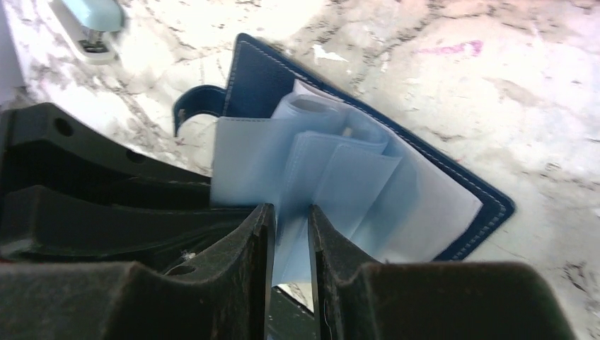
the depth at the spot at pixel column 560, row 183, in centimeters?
11.5
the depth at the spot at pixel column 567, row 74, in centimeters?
10.4
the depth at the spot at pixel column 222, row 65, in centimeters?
19.8
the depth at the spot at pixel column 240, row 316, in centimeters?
7.1
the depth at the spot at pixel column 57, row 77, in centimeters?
36.6
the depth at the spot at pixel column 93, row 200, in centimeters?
14.0
